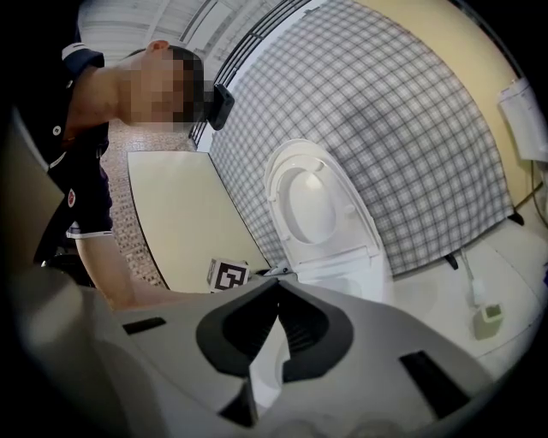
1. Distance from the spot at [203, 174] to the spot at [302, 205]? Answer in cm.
About 113.7 cm
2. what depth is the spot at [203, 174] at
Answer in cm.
About 119.4 cm
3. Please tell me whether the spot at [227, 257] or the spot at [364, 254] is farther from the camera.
The spot at [227, 257]
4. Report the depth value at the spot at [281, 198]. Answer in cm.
About 57.1 cm
